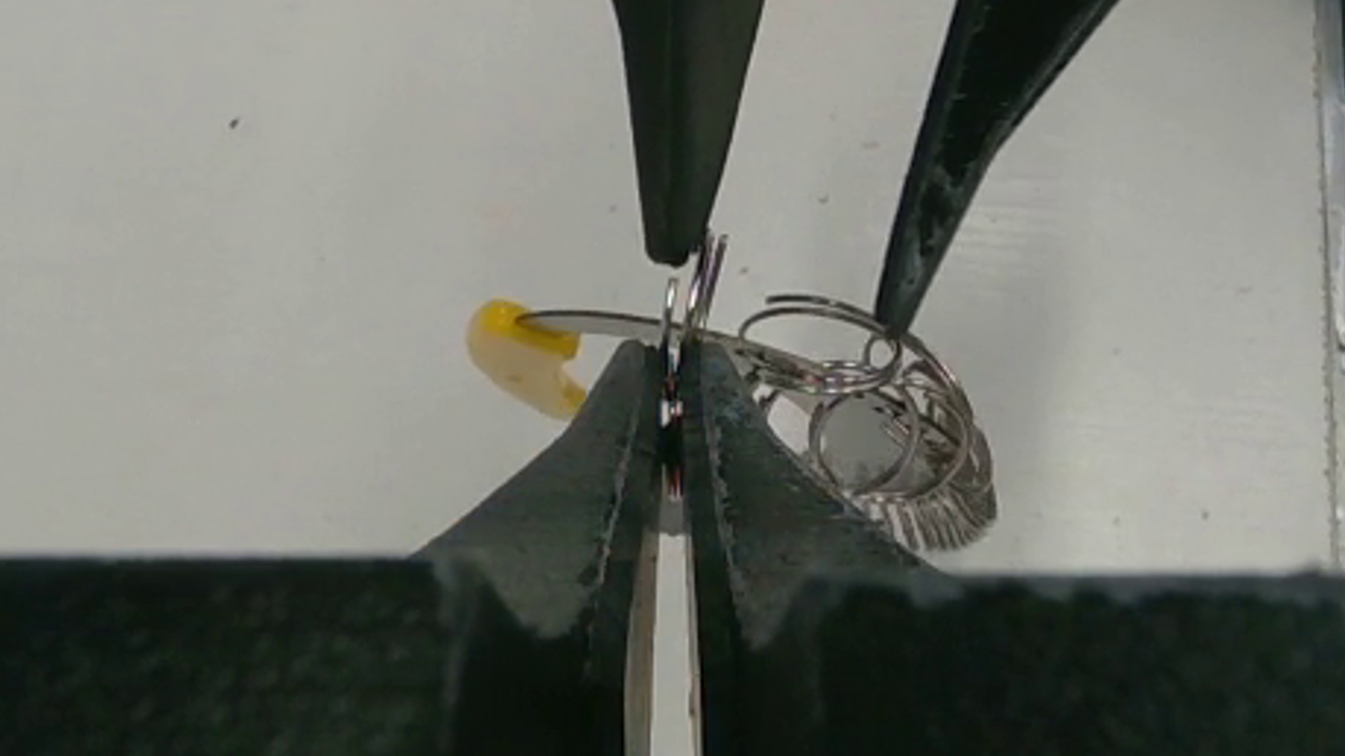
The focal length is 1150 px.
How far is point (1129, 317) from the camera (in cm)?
42.3
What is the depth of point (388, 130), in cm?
51.8
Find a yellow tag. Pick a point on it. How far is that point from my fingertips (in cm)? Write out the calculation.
Where the fingertips would meet: at (681, 364), depth ≈ 14.9 cm
Yellow tag: at (520, 358), depth ≈ 19.2 cm
Forward = object depth - fingertip depth = 19.2 - 14.9 = 4.3 cm
Right of the fingertips ≈ -2.7 cm
Down from the fingertips ≈ 0.4 cm
Distance = sqrt(forward^2 + right^2 + down^2) = sqrt(4.3^2 + (-2.7)^2 + 0.4^2) = 5.1 cm
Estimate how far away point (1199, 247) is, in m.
0.426
